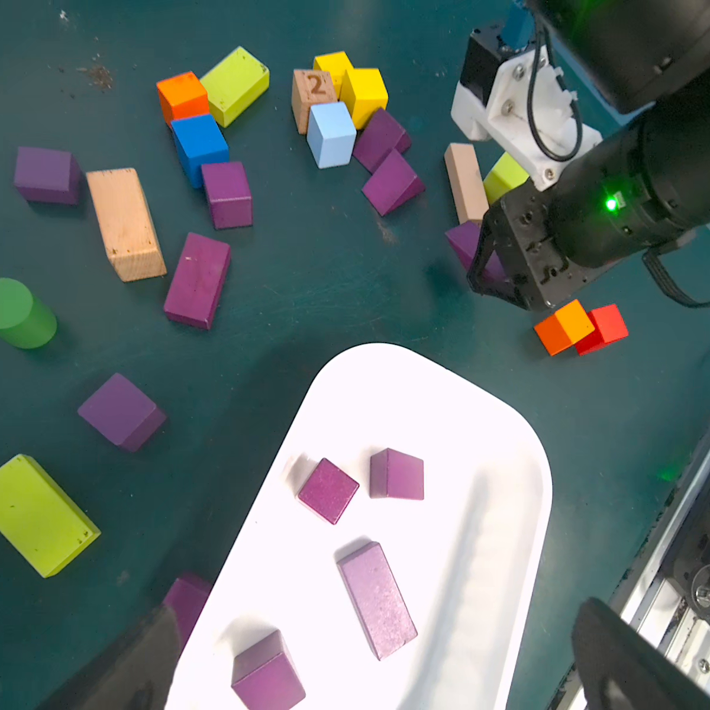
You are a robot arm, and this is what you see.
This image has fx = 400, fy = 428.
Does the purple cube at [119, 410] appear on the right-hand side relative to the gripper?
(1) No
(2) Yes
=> 1
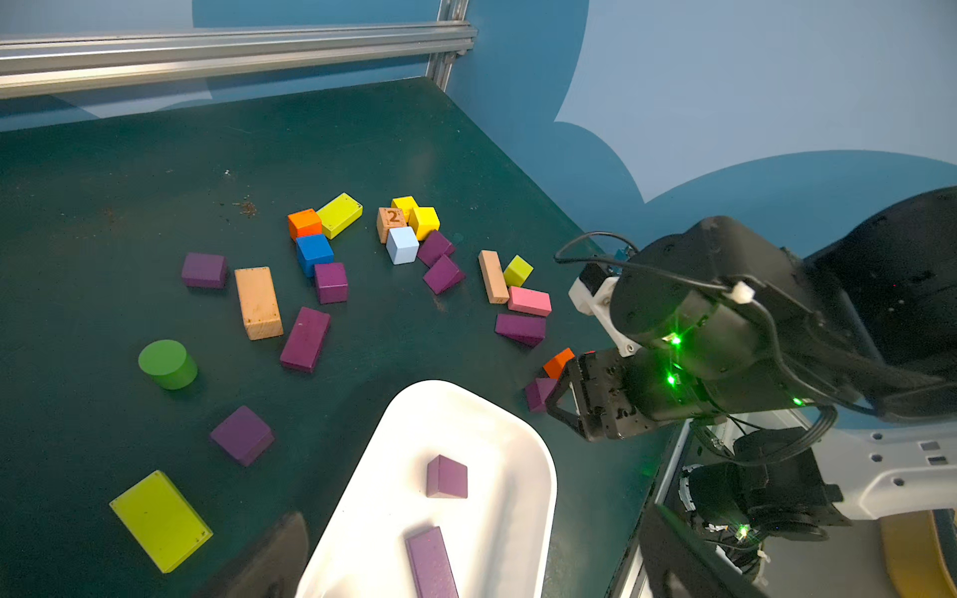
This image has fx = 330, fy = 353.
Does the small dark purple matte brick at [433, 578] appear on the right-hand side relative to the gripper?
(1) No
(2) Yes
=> 1
